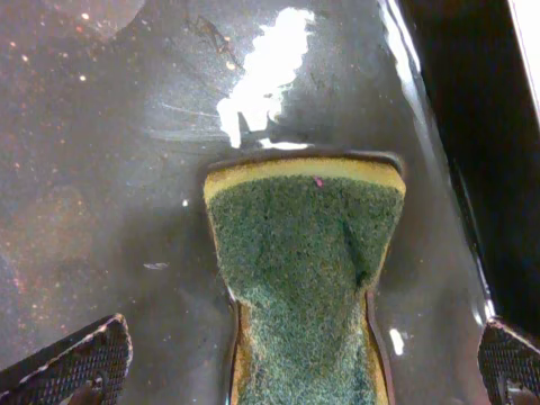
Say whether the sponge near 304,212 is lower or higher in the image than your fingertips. higher
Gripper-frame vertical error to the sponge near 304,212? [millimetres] up by 27
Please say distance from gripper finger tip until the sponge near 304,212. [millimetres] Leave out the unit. 32
